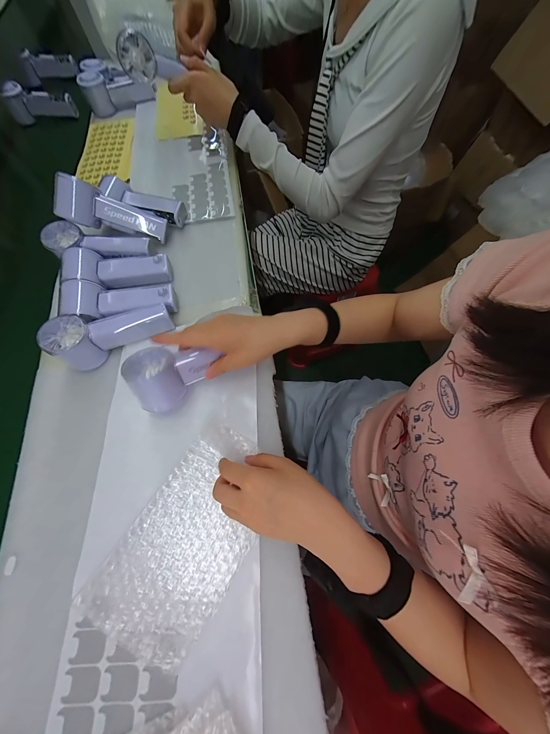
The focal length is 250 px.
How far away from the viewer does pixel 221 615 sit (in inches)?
9.51

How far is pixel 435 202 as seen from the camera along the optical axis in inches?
40.69

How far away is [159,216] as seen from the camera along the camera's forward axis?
1.377 feet

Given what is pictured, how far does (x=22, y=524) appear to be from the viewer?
0.287 meters

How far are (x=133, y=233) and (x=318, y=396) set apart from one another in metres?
0.450

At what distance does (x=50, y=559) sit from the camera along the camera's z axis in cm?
28.3

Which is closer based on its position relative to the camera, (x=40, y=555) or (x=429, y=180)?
(x=40, y=555)

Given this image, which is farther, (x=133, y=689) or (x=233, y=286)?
(x=233, y=286)

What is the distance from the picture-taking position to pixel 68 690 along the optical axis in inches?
9.05

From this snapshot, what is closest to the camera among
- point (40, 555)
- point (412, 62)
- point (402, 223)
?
point (40, 555)

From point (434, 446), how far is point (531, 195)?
287mm

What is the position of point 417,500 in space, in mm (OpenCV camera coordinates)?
(134, 126, 232)

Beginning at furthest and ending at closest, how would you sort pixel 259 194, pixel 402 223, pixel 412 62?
pixel 402 223, pixel 259 194, pixel 412 62

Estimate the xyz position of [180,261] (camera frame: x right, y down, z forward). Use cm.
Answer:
(-16.1, -18.0, 41.9)

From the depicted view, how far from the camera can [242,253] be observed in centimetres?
42.7

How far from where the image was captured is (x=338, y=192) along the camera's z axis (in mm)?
468

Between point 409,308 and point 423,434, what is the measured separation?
0.591 ft

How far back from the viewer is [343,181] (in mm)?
453

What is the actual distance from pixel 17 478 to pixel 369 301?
51.4cm

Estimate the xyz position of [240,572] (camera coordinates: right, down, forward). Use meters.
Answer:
(-0.035, 0.211, 0.253)

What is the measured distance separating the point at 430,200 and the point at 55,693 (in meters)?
1.522

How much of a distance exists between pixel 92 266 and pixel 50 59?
0.758 m
